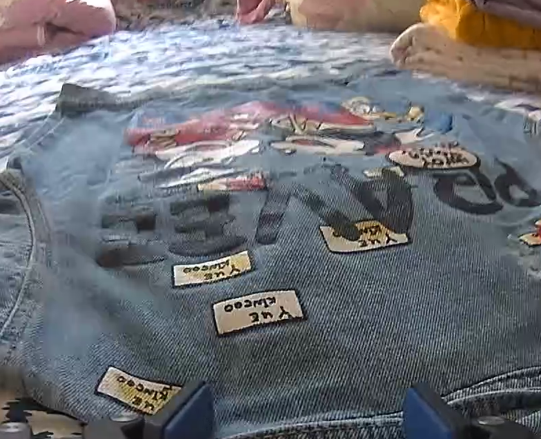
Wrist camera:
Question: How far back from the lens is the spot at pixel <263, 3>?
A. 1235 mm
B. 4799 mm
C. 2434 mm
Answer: A

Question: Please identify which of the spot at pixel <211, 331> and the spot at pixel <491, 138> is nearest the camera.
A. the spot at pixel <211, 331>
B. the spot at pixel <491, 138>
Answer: A

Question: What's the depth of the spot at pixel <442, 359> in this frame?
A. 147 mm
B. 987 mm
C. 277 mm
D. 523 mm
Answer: A

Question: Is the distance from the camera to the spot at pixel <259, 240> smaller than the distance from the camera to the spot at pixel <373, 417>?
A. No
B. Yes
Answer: A

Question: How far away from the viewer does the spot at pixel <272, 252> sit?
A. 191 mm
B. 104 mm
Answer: A

